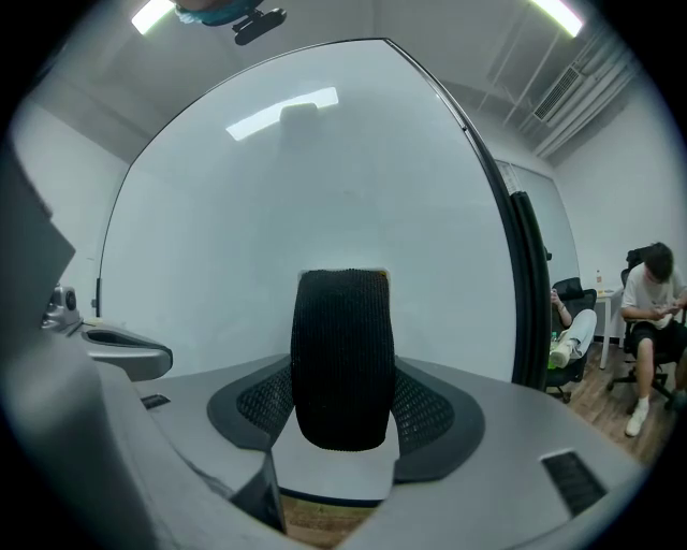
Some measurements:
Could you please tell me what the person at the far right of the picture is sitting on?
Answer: An office chair
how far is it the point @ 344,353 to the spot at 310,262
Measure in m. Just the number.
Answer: 0.071
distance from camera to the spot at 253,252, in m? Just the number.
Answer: 0.133
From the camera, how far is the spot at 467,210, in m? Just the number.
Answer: 0.113
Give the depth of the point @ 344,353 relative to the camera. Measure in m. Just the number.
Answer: 0.087
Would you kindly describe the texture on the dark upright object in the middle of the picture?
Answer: It has a finely ribbed surface.
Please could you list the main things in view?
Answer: Whiteboard, grey gripper parts, black ribbed object, two seated people, office chairs, table, bottle, ceiling lights
